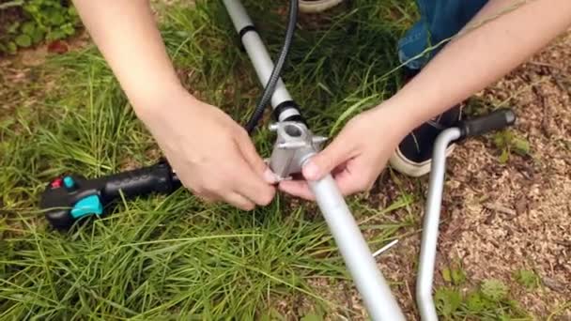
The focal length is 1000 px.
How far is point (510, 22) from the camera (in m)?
1.082
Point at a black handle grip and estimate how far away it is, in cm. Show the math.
Position in the image: (101, 191)
Endpoints: (41, 206), (175, 175)
Span in pixels = √((175 − 41)² + (206 − 175)²) = 138 px
Real span ≈ 18.0 cm
Depth = focal length × real span ÷ span in pixels = 1000 × 18.0 ÷ 138 = 130.4 cm
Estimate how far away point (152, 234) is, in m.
1.335
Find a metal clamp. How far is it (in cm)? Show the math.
Position in the image: (292, 147)
Endpoints: (278, 178), (304, 125)
Span in pixels = √((304 − 278)² + (178 − 125)²) = 59 px
Real span ≈ 6.7 cm
Depth = focal length × real span ÷ span in pixels = 1000 × 6.7 ÷ 59 = 113.6 cm
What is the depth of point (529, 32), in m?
1.075
